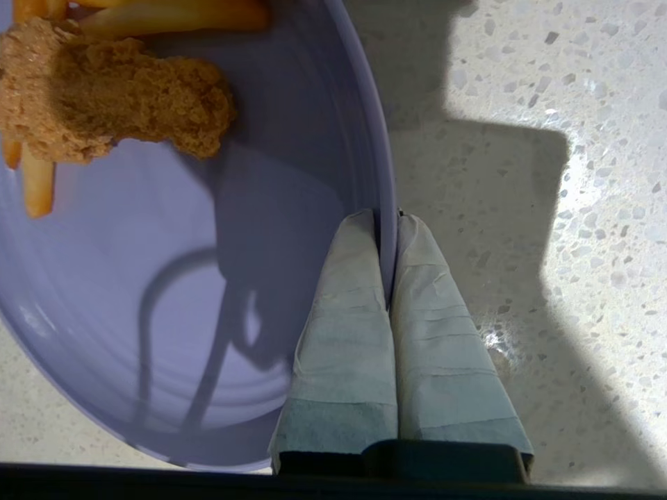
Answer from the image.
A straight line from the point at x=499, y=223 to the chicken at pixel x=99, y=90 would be 14.5 centimeters long.
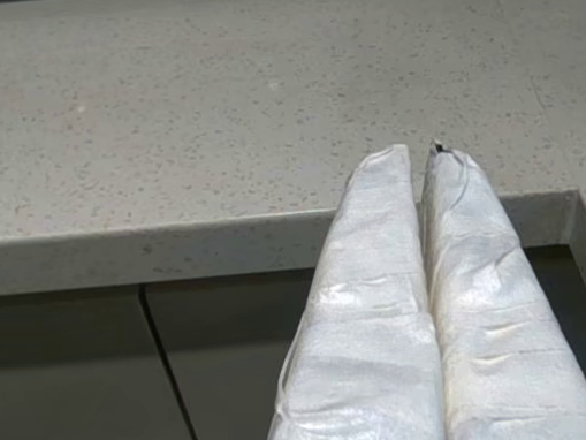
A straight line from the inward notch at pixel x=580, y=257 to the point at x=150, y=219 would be 20.8 centimeters long.
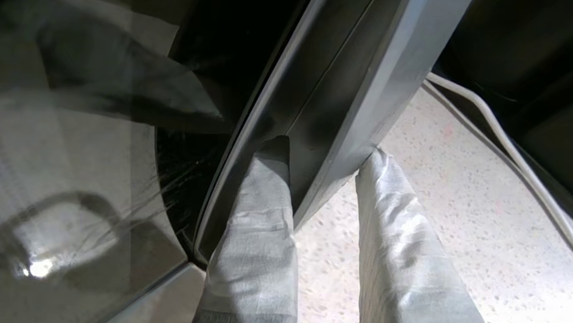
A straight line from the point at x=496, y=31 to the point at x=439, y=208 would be 18.1 centimeters long.
